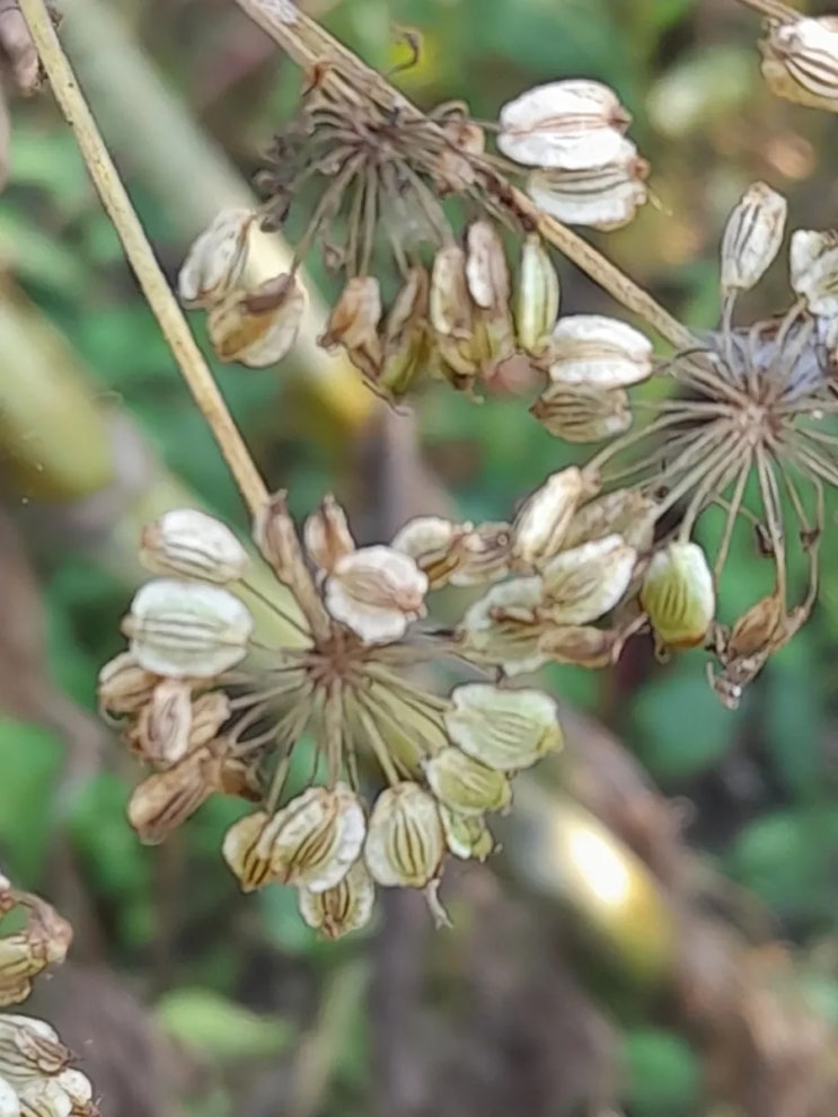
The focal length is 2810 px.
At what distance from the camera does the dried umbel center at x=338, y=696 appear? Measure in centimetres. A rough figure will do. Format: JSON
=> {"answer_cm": 12}
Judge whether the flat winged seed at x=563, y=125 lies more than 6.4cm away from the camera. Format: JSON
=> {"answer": true}
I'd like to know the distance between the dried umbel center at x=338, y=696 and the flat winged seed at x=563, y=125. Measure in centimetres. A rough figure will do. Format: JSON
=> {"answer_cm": 3}
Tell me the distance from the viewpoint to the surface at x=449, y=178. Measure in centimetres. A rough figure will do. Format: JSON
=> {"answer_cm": 12}
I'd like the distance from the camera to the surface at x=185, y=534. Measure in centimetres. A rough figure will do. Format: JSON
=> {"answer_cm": 12}
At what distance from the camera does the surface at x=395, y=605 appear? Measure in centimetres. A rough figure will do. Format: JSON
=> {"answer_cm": 12}
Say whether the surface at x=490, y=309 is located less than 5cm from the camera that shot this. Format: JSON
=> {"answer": false}
